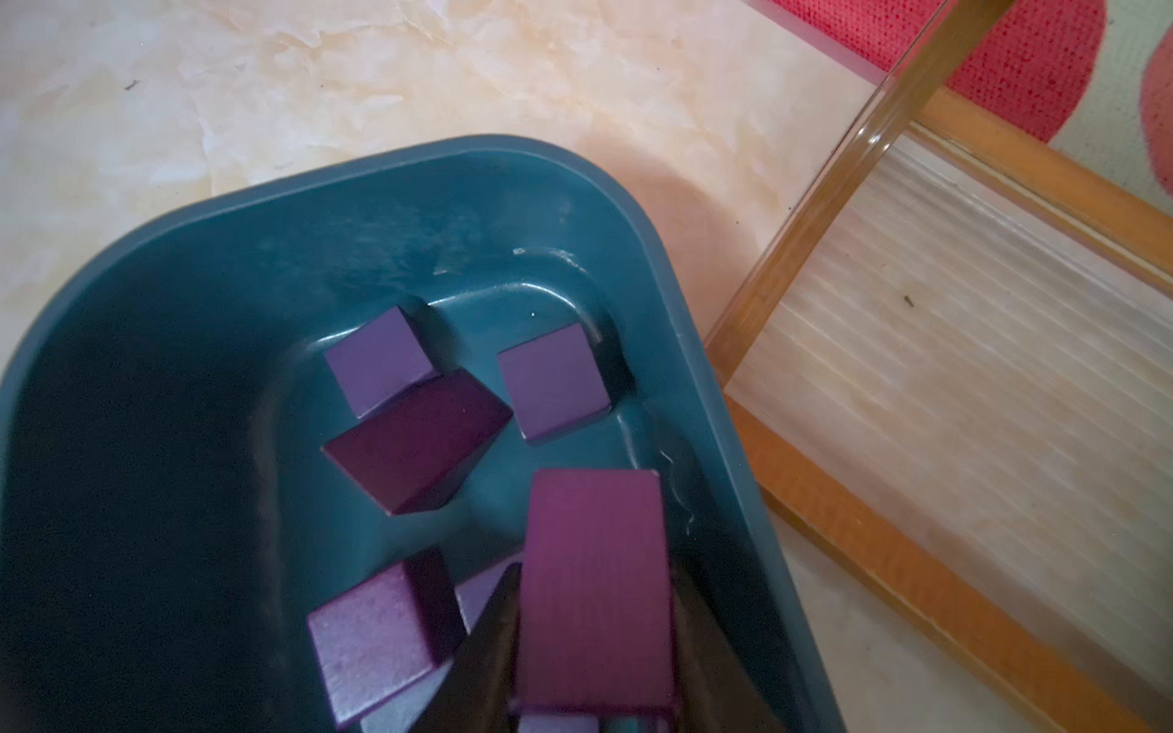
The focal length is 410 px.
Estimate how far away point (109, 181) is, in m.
0.185
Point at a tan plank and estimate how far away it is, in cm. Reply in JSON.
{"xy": [922, 589], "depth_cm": 12.9}
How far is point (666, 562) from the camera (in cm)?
7.5
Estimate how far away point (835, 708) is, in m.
0.082
